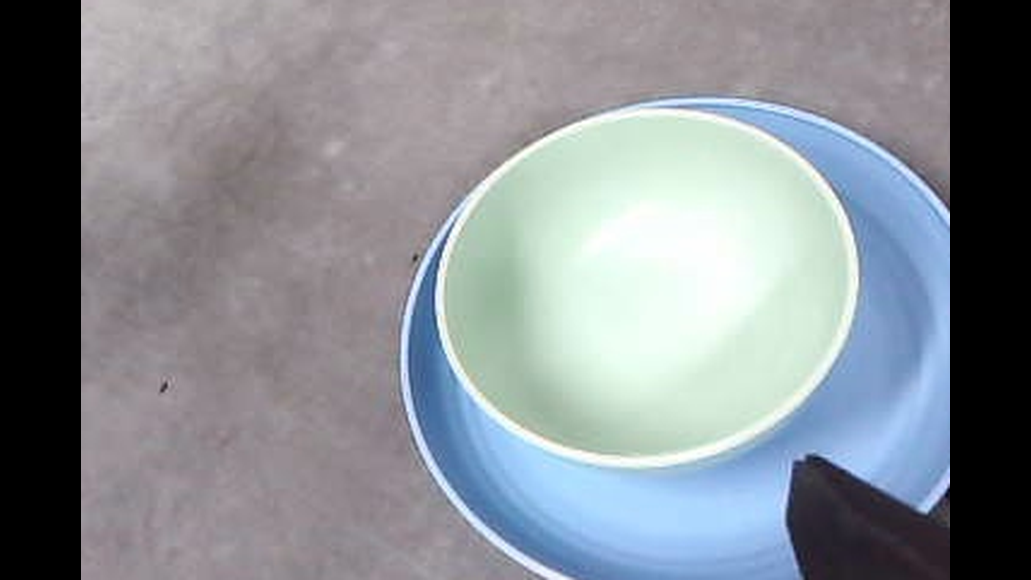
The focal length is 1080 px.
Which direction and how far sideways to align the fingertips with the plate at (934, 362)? right by 7.2 in
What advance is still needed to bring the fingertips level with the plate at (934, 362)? about 8.8 in
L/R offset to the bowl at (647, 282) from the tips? right by 4.0 in
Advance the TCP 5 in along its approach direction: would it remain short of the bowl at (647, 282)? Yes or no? yes
